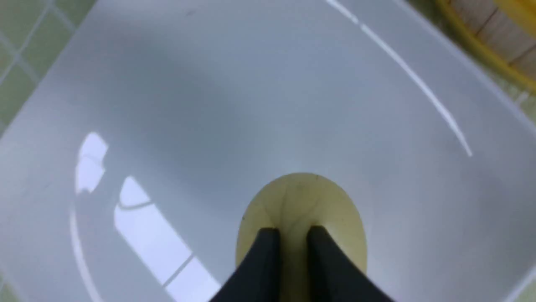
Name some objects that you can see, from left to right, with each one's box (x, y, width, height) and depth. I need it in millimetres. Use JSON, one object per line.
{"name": "white plate", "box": [0, 0, 536, 302], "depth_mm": 236}
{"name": "yellow basket", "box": [436, 0, 100, 93], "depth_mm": 154}

